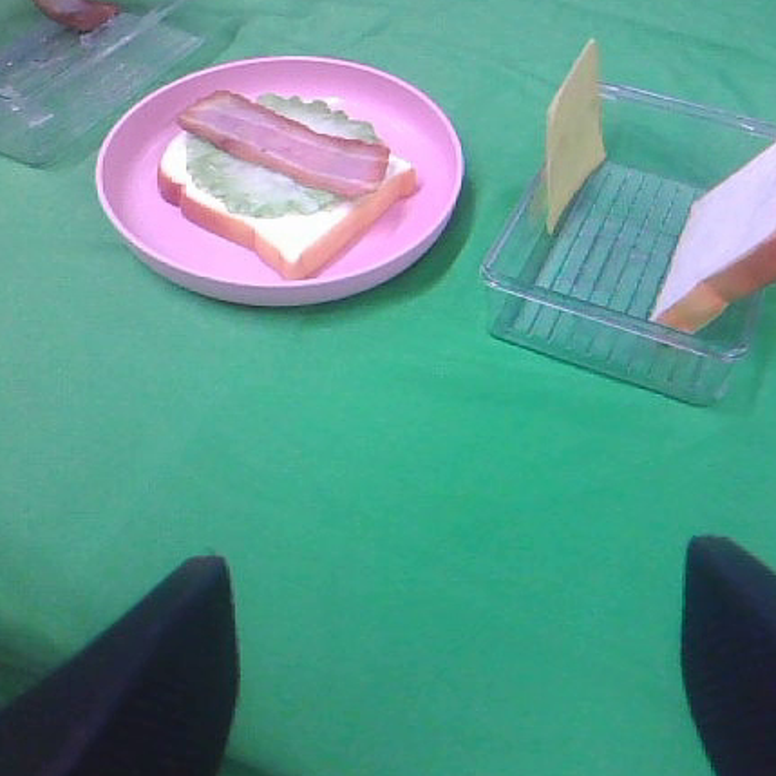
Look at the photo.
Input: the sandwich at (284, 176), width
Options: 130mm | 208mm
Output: 130mm
